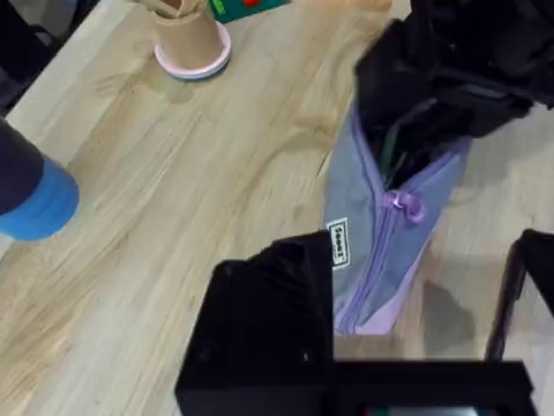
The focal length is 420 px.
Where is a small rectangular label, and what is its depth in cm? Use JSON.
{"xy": [342, 242], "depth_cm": 33.2}
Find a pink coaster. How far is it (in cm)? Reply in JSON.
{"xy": [186, 74], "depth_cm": 43.5}
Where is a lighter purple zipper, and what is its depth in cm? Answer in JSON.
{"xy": [386, 221], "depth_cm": 29.9}
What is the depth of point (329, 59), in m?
0.47
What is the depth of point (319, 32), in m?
0.48
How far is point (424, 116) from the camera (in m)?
0.28
